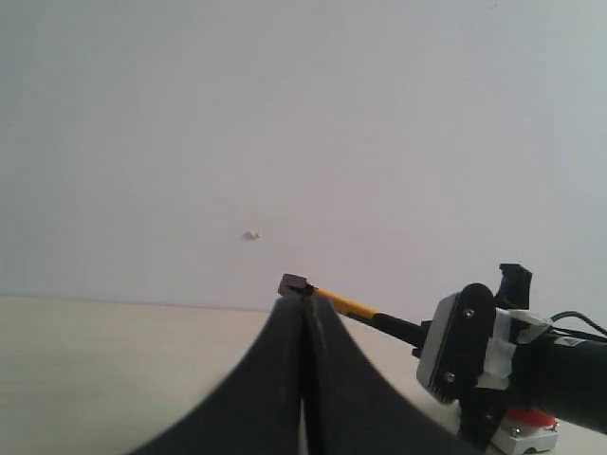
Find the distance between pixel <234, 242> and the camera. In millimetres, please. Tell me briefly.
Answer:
Looks like 714 millimetres.
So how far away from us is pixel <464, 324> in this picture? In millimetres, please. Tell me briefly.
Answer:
I'd estimate 299 millimetres.
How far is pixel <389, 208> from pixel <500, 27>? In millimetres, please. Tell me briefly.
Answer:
Estimated: 320 millimetres.
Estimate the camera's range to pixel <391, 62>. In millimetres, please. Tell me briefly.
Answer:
I'd estimate 693 millimetres.
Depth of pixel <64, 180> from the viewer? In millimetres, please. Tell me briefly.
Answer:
It's 640 millimetres away.
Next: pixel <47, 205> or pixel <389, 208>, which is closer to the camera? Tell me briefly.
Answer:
Pixel <47, 205>.
